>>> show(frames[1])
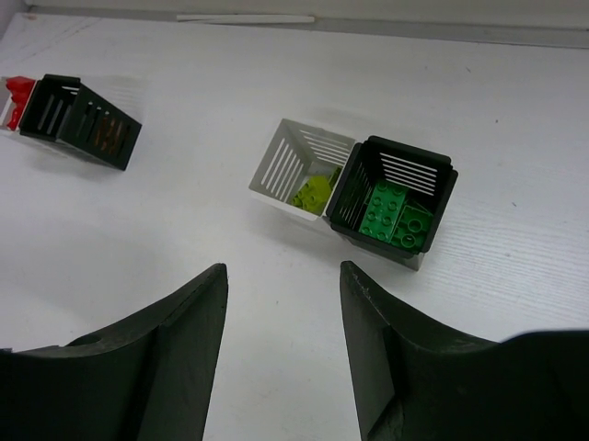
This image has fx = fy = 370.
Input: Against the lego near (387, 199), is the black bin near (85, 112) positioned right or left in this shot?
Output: Left.
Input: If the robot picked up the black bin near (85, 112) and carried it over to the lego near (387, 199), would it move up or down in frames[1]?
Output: Down.
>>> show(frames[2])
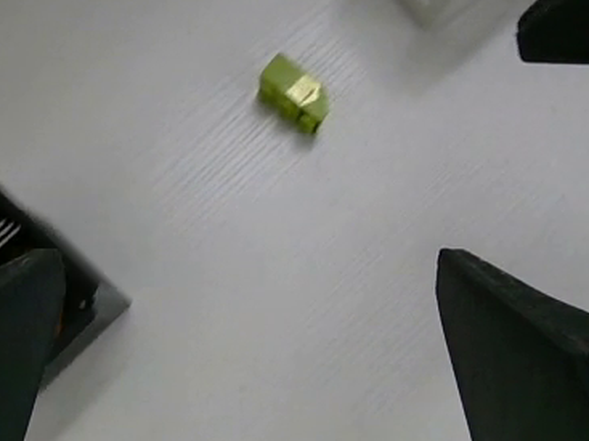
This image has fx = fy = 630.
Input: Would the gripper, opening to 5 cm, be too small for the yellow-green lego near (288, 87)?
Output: No.
